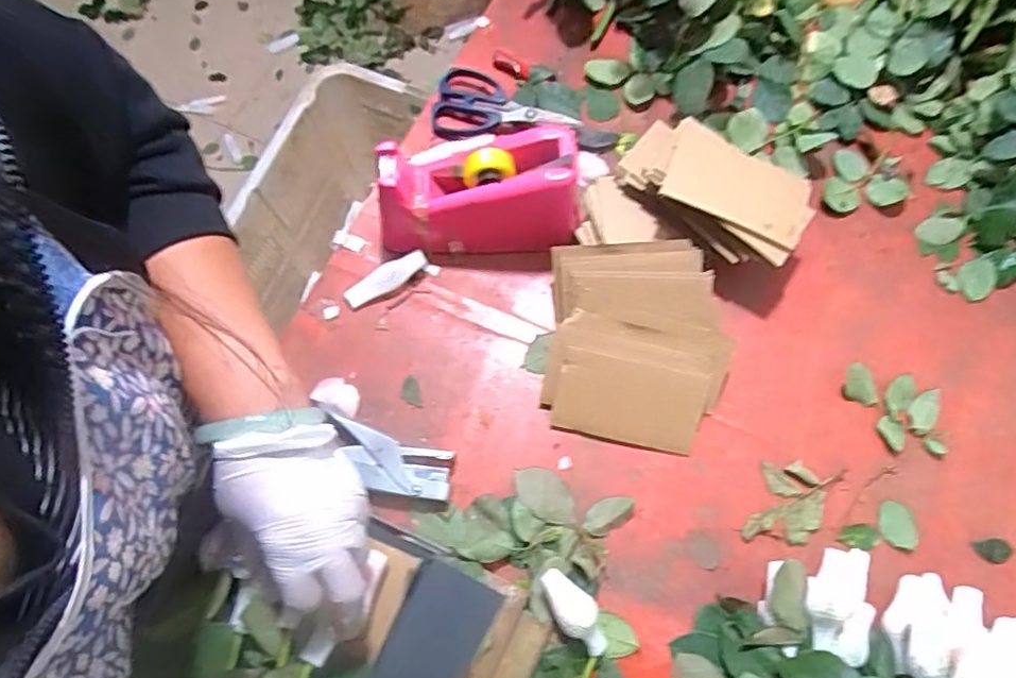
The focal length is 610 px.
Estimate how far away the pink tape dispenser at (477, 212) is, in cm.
63.1
